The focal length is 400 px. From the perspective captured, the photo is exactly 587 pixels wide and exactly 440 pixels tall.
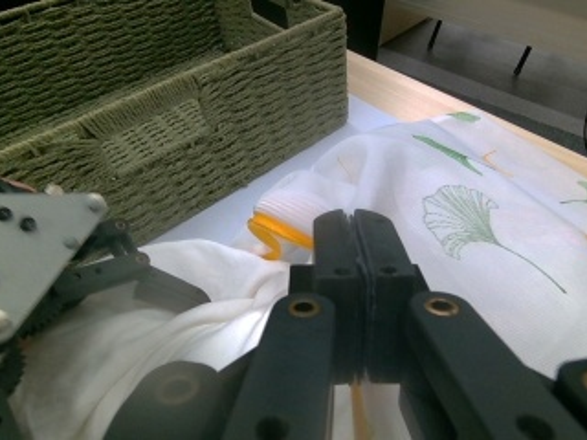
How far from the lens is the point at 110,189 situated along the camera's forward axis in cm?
30.7

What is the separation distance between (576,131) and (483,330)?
161.4cm

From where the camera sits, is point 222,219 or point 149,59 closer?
point 222,219

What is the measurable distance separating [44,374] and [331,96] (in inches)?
12.59

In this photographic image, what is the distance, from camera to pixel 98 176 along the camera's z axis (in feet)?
0.97

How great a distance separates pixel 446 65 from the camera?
1.71 metres

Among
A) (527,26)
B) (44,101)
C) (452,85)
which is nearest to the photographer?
(44,101)

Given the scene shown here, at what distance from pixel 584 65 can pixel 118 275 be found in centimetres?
198.0

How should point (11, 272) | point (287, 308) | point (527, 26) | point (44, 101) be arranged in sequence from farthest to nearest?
point (527, 26)
point (44, 101)
point (11, 272)
point (287, 308)

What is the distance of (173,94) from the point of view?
296 mm

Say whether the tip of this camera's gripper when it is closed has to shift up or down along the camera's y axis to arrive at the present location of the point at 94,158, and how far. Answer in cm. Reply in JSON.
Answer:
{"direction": "up", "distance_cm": 5.0}

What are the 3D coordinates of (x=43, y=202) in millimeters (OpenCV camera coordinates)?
(-83, -6, 137)

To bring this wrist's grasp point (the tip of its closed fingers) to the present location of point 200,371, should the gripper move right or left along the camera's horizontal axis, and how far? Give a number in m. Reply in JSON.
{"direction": "left", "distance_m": 0.028}

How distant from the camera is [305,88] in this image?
0.37m

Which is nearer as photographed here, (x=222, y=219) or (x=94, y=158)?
(x=94, y=158)

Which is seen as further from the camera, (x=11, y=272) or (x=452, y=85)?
(x=452, y=85)

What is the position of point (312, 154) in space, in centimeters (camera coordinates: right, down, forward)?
(2.0, -6.6, 40.5)

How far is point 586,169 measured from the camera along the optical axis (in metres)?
0.36

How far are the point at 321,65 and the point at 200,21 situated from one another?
0.26 meters

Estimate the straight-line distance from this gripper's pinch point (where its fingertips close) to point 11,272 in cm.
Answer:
10.0

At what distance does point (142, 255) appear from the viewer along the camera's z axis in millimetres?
212

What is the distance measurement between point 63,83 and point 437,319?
1.762ft

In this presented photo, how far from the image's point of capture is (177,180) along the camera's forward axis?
33.7 cm

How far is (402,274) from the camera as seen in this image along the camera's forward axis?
0.253 ft

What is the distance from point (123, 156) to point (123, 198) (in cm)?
13.5

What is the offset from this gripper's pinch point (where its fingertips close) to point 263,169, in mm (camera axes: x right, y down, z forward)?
(-44, -55, 276)

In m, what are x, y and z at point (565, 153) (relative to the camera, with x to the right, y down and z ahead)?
(0.273, -0.067, 0.383)
